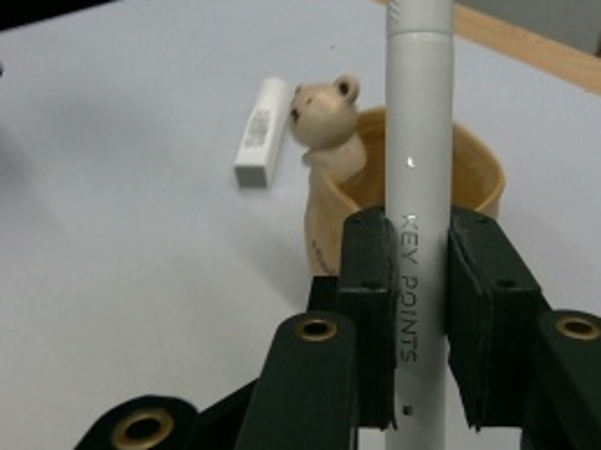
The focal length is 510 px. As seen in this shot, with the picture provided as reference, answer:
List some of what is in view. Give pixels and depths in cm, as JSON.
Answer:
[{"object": "pen", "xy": [418, 170], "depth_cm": 9.0}, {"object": "cup", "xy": [472, 184], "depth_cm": 20.3}, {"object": "bear", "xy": [323, 114], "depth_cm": 18.0}, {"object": "stick", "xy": [263, 133], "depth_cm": 31.0}]

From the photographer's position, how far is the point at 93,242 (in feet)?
0.940

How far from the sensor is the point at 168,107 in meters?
0.377

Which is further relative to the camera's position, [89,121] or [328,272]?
[89,121]

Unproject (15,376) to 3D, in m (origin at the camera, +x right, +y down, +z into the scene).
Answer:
(-0.120, 0.065, 0.233)

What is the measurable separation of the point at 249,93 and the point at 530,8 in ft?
4.341

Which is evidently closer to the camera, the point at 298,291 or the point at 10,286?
the point at 298,291

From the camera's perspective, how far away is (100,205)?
12.10 inches

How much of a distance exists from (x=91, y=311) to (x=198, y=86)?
20.3 cm

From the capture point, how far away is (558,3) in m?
1.306

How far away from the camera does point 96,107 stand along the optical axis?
0.383 meters

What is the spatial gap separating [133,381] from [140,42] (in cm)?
32.6

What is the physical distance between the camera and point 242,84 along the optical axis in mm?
392

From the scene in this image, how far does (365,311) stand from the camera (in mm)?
72

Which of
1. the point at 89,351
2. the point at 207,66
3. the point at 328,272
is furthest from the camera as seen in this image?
the point at 207,66

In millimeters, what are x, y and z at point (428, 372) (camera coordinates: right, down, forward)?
(23, 26, 89)

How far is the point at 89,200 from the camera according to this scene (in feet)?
1.022

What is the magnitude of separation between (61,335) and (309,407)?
221 mm
